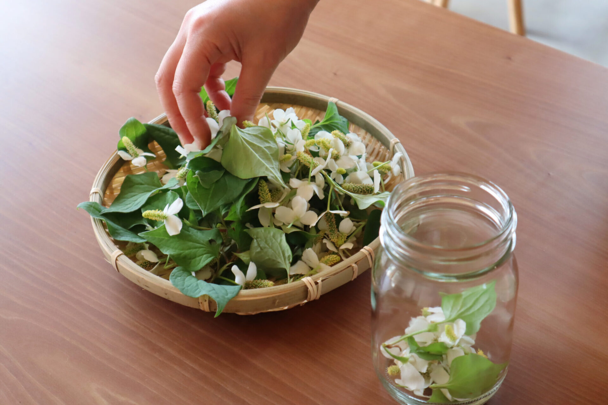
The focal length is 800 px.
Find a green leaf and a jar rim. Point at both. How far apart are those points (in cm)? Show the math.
Green leaf: at (186, 245), depth ≈ 50.1 cm
Jar rim: at (454, 177), depth ≈ 45.5 cm
Offset across the image ≈ 16.4 cm
Depth offset = 50.1 − 45.5 = 4.6 cm
Distance = √(offset across the image² + depth offset²) = √(16.4² + 4.6²) = 17.0 cm
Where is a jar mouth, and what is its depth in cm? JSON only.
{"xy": [458, 200], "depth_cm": 46.6}
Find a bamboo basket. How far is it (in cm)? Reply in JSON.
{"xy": [274, 294], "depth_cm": 47.3}
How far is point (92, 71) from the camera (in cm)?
72.6
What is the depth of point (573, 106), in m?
0.651
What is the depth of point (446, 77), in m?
0.690
